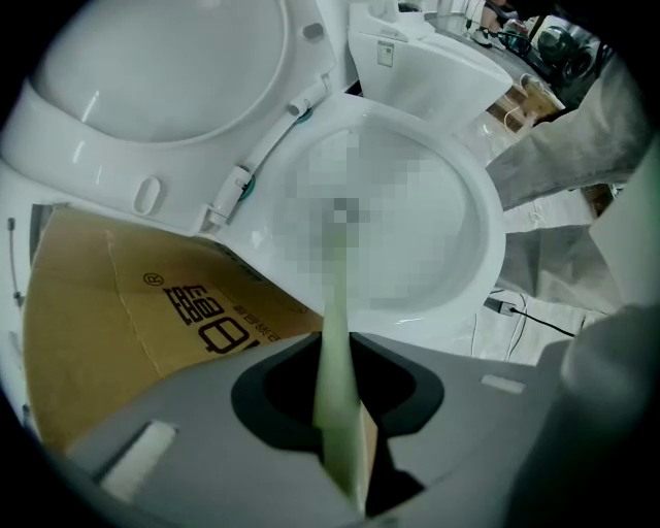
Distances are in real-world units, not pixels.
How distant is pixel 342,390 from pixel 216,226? approximately 26.1 centimetres
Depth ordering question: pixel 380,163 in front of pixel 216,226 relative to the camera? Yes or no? no
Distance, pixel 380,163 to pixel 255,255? approximately 26.0 centimetres
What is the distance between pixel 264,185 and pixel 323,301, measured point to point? approximately 19.6 centimetres
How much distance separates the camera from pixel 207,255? approximately 32.4 centimetres
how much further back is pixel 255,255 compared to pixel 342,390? approximately 14.0 centimetres
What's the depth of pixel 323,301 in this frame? approximately 19.7 centimetres
